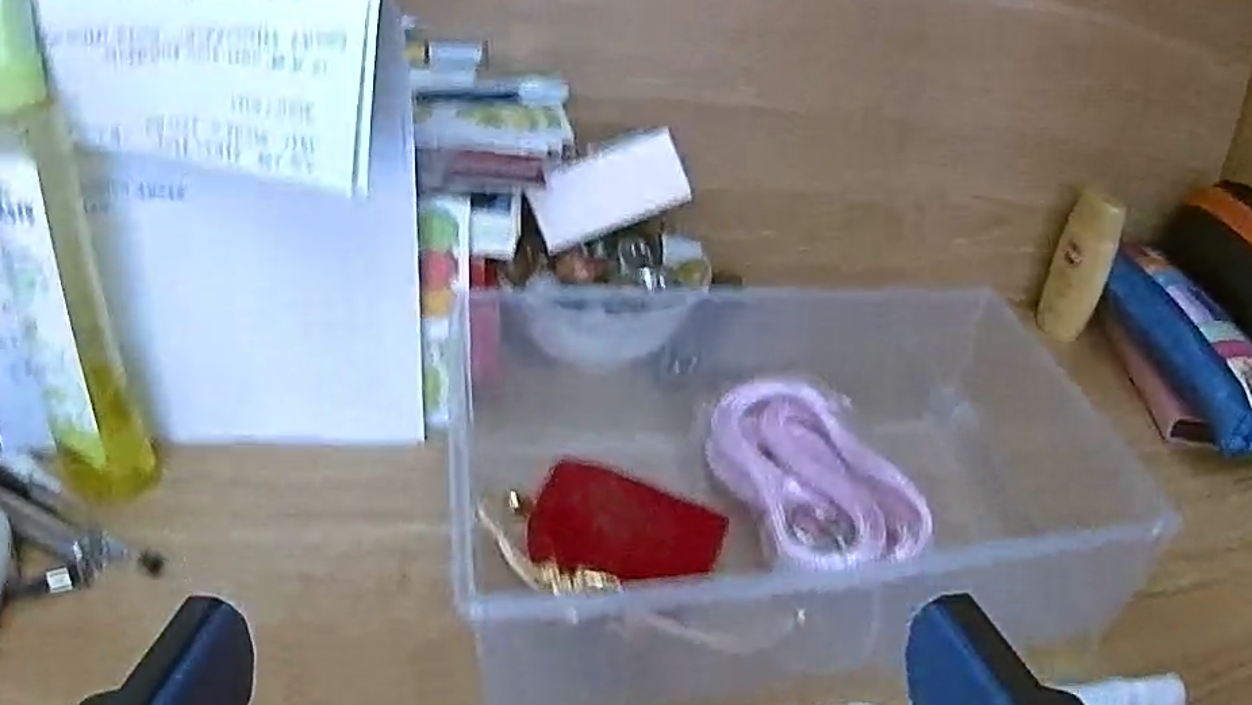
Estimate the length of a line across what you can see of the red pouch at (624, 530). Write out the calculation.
Actual size ≈ 7.6 cm
Edges: (531, 502), (716, 558)
Apparent size = √((716 − 531)² + (558 − 502)²) = 193 px
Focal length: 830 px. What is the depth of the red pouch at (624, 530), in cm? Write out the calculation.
Distance from the camera = focal length × actual size ÷ apparent size = 830 × 7.6 ÷ 193 = 32.7 cm
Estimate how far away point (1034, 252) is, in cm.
49.9
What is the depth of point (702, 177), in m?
0.45
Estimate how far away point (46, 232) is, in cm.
24.8
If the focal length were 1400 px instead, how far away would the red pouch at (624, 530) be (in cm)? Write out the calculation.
Distance from the camera = focal length × actual size ÷ apparent size = 1400 × 7.6 ÷ 193 = 55.1 cm
